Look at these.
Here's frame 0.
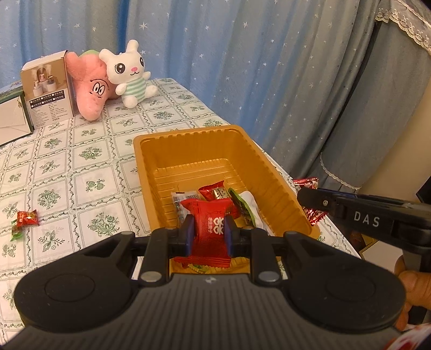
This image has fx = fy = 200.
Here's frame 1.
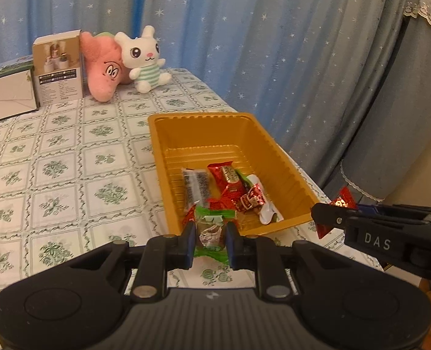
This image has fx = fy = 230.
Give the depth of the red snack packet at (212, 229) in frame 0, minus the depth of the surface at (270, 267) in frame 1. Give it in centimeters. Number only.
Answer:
7.2
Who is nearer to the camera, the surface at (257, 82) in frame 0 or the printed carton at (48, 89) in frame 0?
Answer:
printed carton at (48, 89) in frame 0
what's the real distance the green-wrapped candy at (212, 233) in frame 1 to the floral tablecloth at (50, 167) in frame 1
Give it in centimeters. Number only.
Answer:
36.5
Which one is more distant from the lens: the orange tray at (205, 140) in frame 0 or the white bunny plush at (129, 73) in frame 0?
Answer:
white bunny plush
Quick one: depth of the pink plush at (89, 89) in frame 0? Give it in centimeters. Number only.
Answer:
44.4
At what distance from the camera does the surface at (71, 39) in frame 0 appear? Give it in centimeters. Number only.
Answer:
50.3
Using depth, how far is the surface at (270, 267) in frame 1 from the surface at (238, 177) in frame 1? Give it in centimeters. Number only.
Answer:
30.2
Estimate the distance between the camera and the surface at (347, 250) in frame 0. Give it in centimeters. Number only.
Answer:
29.5
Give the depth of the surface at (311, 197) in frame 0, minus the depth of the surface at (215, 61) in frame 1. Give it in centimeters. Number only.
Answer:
-70.2
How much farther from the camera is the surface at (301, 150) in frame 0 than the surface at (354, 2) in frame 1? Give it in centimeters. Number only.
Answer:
54.3
